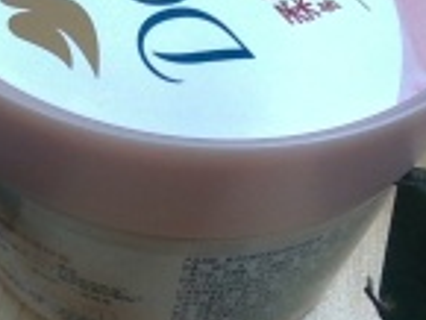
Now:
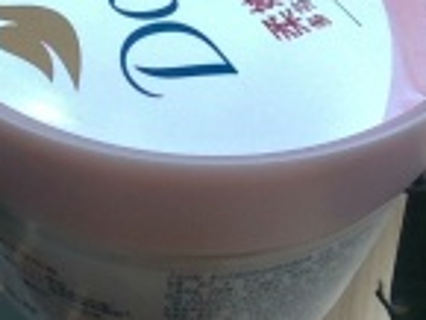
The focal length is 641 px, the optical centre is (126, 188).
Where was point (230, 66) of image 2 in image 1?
moved
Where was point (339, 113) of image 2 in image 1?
moved
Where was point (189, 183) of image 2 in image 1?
moved
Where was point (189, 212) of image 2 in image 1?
moved
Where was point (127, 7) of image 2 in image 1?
moved
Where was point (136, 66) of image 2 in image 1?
moved
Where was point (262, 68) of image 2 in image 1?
moved
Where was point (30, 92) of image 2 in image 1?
moved
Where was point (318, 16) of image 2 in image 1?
moved
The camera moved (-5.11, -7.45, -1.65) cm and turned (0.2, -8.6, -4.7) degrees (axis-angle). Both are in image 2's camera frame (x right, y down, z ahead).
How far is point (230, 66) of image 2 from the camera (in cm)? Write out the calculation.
Match in image 1: it moved, so can't triangulate
Depth by eye: about 7.2 cm
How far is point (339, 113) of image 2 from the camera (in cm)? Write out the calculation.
Match in image 1: it moved, so can't triangulate
Depth by eye: about 6.9 cm
